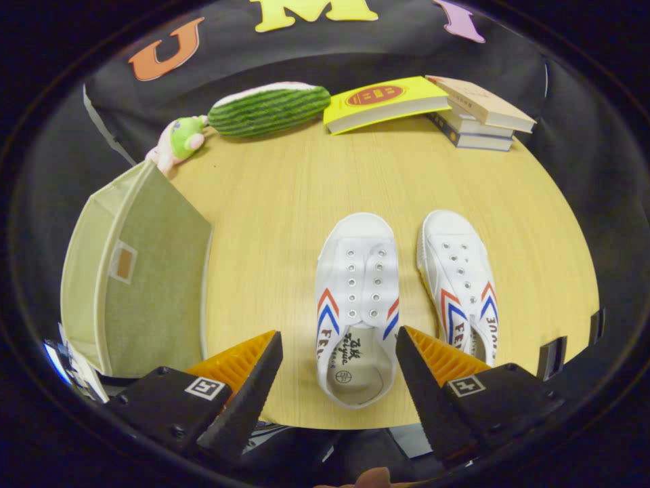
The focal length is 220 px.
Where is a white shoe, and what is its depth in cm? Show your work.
Pixel: (357, 293)
Edge pixels: (316, 310), (399, 310)
Size in the image = 399 − 316 = 83 px
True size ≈ 7.7 cm
Depth = focal length × true size ÷ size in the image = 220 × 7.7 ÷ 83 = 20.4 cm
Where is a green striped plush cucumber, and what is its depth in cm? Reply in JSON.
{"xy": [257, 112], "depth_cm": 34.3}
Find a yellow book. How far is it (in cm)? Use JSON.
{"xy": [386, 100], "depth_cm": 32.9}
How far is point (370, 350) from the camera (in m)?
0.17
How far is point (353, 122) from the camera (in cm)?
37.7
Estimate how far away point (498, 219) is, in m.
0.25
